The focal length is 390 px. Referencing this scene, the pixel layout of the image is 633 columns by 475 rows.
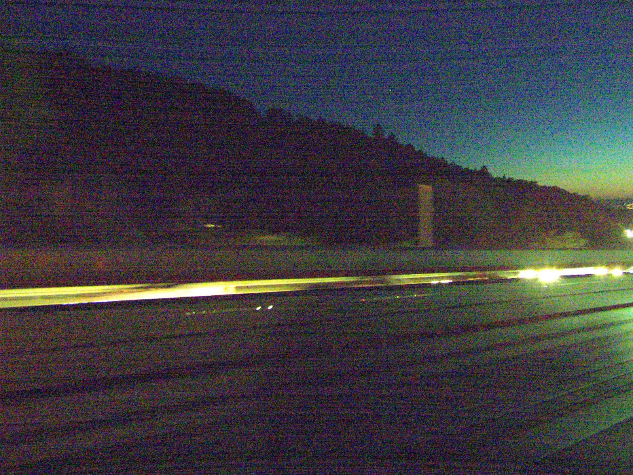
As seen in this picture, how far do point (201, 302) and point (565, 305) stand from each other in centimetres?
388

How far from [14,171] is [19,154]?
199 centimetres

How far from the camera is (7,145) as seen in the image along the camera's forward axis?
28843 mm

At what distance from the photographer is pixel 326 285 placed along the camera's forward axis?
2.89 m

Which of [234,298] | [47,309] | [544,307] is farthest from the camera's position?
[544,307]

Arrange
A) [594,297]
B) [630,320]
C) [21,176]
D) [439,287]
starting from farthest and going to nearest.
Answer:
[21,176], [630,320], [594,297], [439,287]

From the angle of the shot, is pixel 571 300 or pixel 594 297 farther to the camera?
pixel 594 297

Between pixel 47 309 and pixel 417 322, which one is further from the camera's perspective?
pixel 417 322

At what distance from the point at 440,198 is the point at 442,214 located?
24.6 ft

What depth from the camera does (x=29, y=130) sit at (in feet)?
115

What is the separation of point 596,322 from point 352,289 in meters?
3.63

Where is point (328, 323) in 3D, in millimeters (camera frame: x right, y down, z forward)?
(88, 574, 2701)

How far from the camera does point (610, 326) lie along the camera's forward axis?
15.5 feet

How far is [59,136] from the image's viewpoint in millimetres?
35766

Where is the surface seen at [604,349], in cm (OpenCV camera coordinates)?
(406, 151, 535)

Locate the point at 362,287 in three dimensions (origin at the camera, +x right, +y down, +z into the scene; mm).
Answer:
(351, 370, 2951)

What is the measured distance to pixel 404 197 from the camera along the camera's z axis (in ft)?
202

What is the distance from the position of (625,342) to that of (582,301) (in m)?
2.15

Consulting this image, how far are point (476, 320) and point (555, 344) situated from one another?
4.47 feet

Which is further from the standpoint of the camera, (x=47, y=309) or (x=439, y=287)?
(x=439, y=287)

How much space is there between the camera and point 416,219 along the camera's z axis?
6079 centimetres

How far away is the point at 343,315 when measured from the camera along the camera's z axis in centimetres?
275

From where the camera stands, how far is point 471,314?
345cm
